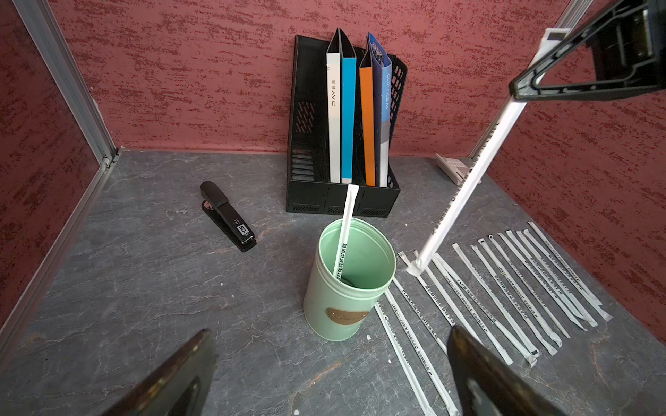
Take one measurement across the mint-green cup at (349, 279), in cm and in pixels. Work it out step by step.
Real span ≈ 18.2 cm
Opposite edges: (331, 340), (367, 222)
Span in the image = √((367 - 331)² + (340 - 222)²) = 123 px
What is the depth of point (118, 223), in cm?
43.2
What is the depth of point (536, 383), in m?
0.390
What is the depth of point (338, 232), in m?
0.331
